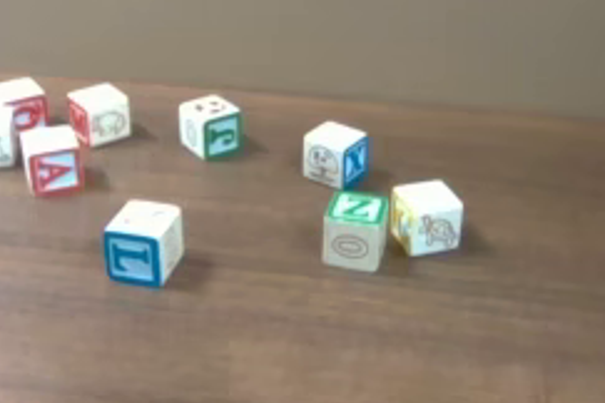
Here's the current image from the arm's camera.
Does nudging the blue-lettered cube at column 334, row 150 toward the right edge of the picture mean closing in on the baseball cube at column 429, row 212 sideways?
(A) no
(B) yes
B

From the middle of the image, which direction, left or right, should a sideways sweep go so that it meets the baseball cube at column 429, row 212 on its way to the border?
(A) right
(B) left
A

Which would be the incorrect pick if the instruction was 'take the one on the left in this view', the blue-lettered cube at column 334, row 150 or the bird cube at column 143, row 240?
(A) the bird cube
(B) the blue-lettered cube
B

If a caption for this image read 'the bird cube at column 143, row 240 is on the right, the green-lettered cube at column 357, row 210 is on the left', would the caption contain an error?
(A) yes
(B) no
A

